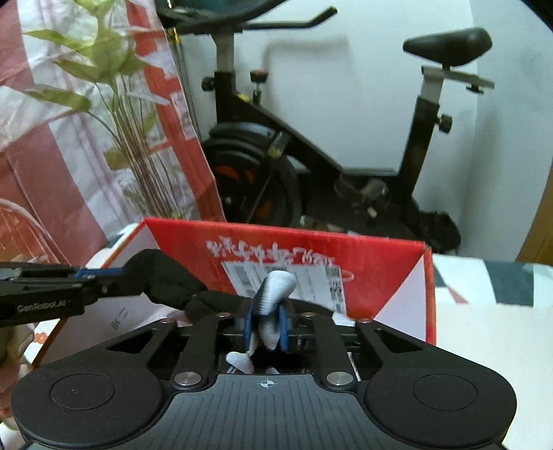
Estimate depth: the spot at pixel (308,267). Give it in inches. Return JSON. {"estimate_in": 9.1}
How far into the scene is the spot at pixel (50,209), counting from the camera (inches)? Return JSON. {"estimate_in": 14.7}
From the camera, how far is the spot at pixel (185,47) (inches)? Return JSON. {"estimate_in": 32.6}
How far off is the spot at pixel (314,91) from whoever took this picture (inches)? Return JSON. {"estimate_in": 32.8}
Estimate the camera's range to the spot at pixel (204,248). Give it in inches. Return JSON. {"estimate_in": 10.8}
